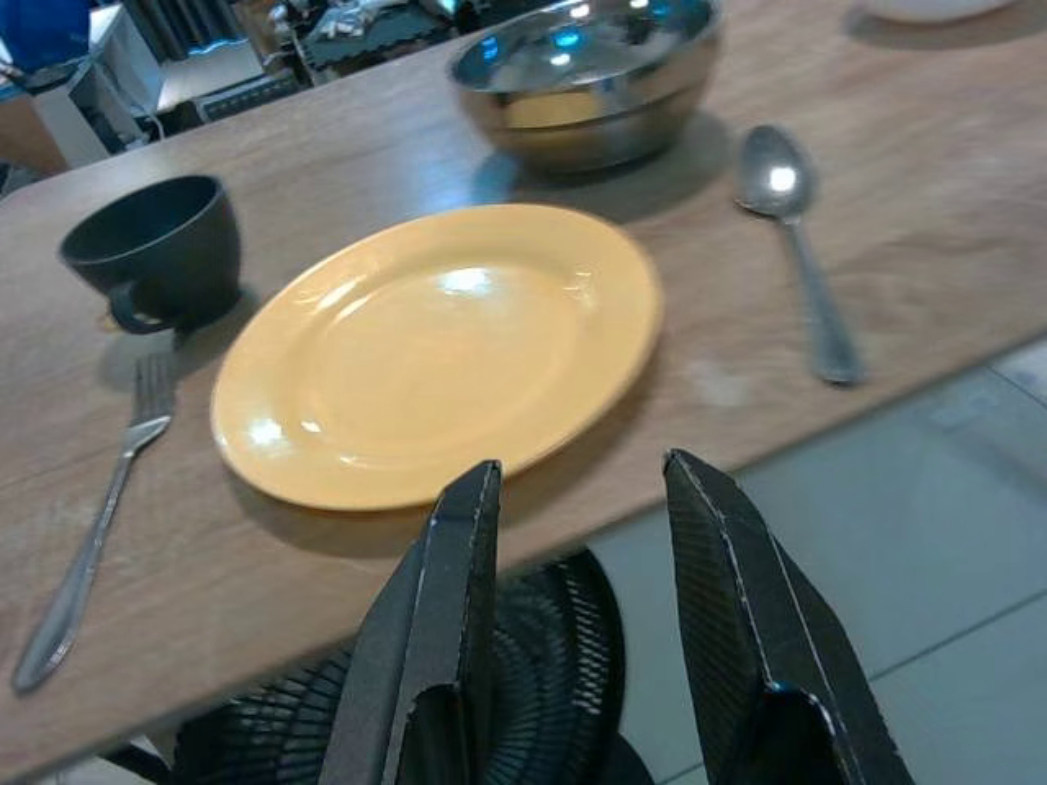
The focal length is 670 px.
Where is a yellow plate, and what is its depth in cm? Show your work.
Location: (435, 352)
Edges: (214, 432), (660, 281)
Size in pixels = sqrt((660 - 214)^2 + (432 - 281)^2) = 471 px
Physical size ≈ 20.3 cm
Depth = focal length * physical size / size in pixels = 670 * 20.3 / 471 = 28.9 cm
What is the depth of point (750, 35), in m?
0.52
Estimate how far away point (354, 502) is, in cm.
23.6
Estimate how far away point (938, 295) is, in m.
0.27
